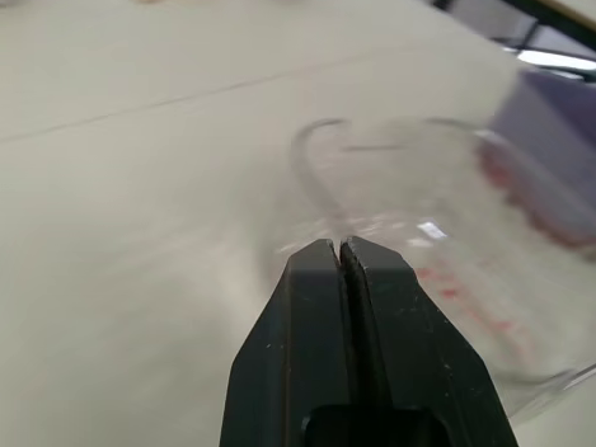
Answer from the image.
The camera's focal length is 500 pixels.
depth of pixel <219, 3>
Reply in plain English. It's about 48.7 cm away.
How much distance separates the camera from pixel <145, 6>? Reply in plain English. Pixel <145, 6> sits about 43.3 cm away.
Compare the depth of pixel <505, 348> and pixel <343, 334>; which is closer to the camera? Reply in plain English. That would be pixel <343, 334>.
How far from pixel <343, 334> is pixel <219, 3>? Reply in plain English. 48.8 cm or so.
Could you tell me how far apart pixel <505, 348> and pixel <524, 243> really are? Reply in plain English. 10.7 cm or so.
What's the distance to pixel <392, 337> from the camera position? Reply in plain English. Somewhere near 6.6 cm.
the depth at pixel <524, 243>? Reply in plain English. Looks like 34.7 cm.
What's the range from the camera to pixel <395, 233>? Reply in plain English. About 30.6 cm.
